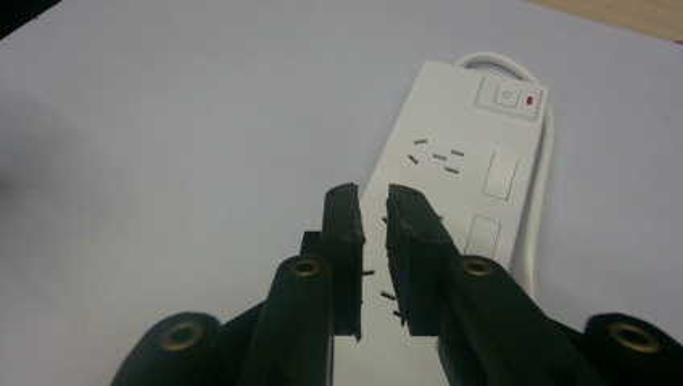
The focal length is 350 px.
What distance is point 268,166 from the camera at? Measure in centimetres.
From the viewpoint of this photo, point 268,166 is 24.9 centimetres away.

Find the distance between point 237,106 and the camera. Measure in centimetres.
Point 237,106 is at a depth of 27.8 centimetres.

Report the depth value at point 380,139. Measure in centimetres.
The estimated depth of point 380,139 from the camera is 24.9 centimetres.

